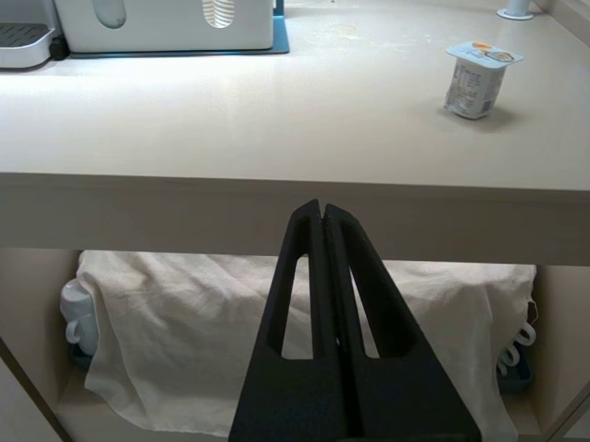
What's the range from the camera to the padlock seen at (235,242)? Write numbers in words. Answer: No padlock in this image.
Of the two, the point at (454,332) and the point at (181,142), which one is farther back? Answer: The point at (454,332).
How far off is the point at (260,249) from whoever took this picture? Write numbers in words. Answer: Four hundred seventy-seven millimetres.
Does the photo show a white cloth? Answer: Yes.
